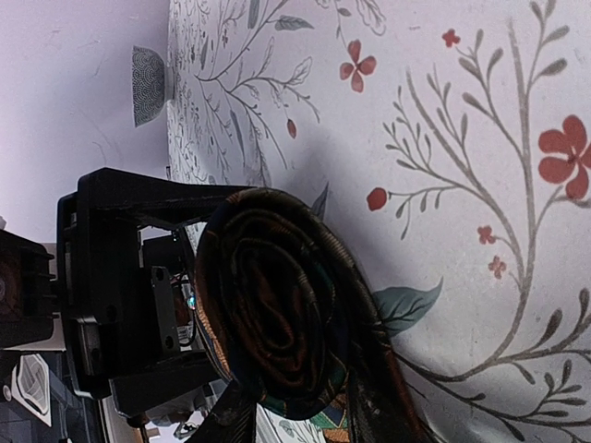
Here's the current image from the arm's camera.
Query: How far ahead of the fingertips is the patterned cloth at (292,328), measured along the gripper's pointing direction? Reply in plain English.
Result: The patterned cloth at (292,328) lies ahead of the gripper tips, along the gripper axis, by 0.009 m.
